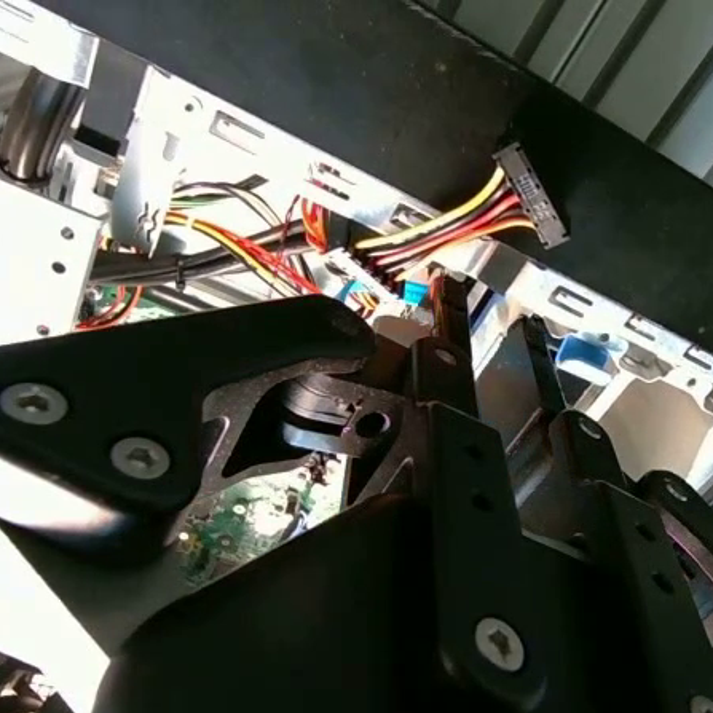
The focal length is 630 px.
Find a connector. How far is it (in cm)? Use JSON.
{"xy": [512, 160], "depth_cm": 12.7}
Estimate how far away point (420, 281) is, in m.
0.164
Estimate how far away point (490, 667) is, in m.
0.061
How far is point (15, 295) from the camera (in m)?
0.160
